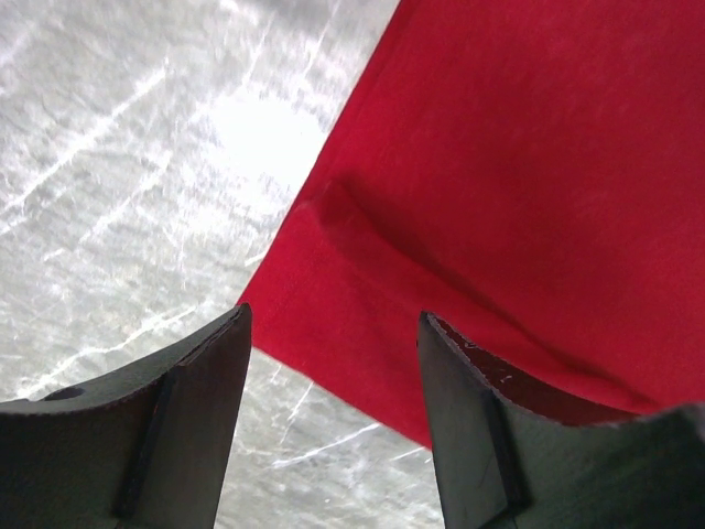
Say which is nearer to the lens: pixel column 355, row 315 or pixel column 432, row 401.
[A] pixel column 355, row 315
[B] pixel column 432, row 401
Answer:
B
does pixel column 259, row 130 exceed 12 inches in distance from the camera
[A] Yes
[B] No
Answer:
B
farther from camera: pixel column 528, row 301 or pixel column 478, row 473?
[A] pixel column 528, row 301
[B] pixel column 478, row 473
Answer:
A
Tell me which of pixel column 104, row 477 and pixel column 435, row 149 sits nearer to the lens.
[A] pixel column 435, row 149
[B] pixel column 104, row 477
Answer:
B
